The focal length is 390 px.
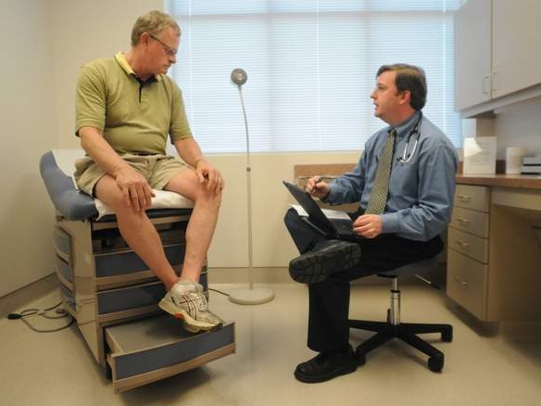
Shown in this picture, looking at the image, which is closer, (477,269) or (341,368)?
(341,368)

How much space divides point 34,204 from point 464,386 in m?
2.38

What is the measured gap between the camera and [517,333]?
5.83 feet

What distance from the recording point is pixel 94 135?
1.42 m

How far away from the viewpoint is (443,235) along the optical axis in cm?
246

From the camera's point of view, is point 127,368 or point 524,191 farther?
point 524,191

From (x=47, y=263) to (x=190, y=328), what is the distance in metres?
1.62

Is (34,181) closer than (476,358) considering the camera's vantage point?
No

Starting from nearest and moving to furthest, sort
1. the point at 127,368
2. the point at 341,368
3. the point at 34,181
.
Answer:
the point at 127,368
the point at 341,368
the point at 34,181

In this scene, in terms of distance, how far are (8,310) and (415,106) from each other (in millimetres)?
2253

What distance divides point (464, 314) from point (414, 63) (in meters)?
1.70

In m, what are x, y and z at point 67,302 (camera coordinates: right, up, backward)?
(-0.98, -0.48, -1.88)

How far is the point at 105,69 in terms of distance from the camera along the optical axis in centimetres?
156

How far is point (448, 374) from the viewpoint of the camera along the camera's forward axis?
1.45m

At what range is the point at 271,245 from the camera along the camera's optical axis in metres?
2.68

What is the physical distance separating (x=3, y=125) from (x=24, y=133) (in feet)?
0.64

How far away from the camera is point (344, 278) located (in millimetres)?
1387

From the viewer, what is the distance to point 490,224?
5.46 ft

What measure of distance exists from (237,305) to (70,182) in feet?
3.67

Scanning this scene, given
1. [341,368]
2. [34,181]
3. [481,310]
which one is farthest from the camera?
[34,181]

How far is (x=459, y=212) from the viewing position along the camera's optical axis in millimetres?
1913

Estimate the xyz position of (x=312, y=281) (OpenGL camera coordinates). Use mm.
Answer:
(135, -251, -1250)

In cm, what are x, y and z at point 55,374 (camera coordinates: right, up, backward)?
(-81, -65, -148)
